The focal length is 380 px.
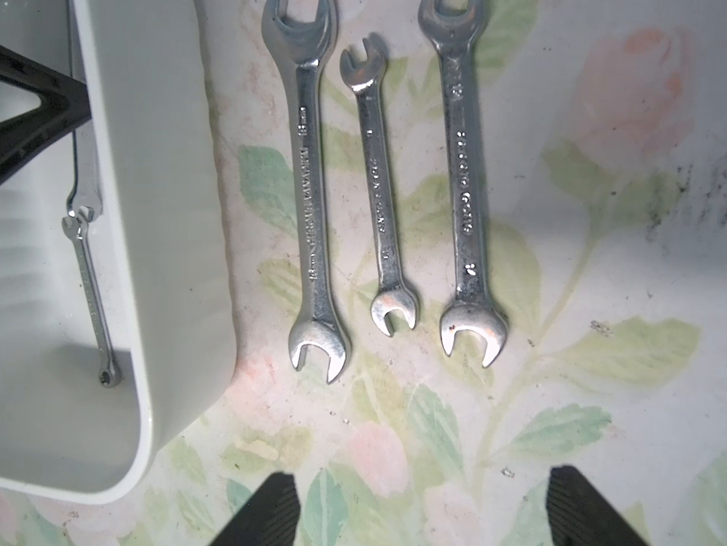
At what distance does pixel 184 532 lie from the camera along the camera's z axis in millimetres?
268

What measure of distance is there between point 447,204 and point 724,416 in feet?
0.45

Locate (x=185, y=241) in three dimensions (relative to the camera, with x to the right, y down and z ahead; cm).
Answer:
(-7.5, -1.3, 17.4)

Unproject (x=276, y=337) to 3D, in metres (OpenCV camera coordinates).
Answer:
(-0.045, 0.032, 0.214)

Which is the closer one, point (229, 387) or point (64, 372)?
point (229, 387)

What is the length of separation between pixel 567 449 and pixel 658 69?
150mm

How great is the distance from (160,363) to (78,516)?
0.761 ft

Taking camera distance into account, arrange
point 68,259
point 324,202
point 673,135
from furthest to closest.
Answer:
point 68,259, point 324,202, point 673,135

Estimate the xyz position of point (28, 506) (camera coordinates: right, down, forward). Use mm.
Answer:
(-249, 163, 326)

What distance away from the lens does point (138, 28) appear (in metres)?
0.15

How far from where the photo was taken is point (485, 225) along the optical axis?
16.2 centimetres

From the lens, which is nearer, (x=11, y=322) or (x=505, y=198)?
(x=505, y=198)

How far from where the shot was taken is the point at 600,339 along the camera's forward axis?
0.500 feet

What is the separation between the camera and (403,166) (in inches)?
6.75

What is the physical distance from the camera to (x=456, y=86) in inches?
6.11

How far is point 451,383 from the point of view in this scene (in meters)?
0.18

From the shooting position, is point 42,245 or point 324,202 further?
point 42,245

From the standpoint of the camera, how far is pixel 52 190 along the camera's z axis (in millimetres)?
252

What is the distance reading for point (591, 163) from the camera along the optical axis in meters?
0.14

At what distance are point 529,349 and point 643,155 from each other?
0.09 m

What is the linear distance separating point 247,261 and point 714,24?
220 millimetres

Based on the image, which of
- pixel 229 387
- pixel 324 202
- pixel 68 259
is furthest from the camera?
pixel 68 259

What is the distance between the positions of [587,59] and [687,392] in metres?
0.13
